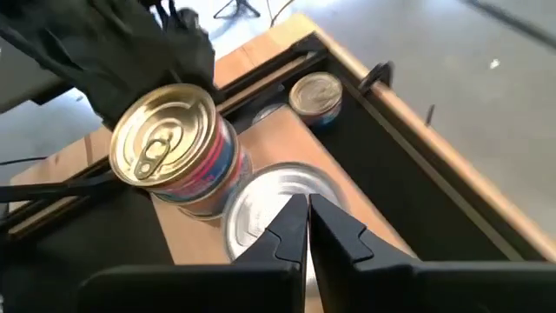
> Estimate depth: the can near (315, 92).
483 millimetres.
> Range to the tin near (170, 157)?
207 millimetres.
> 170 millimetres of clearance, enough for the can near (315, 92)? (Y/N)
Y.
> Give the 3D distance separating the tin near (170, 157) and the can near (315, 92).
328 millimetres.
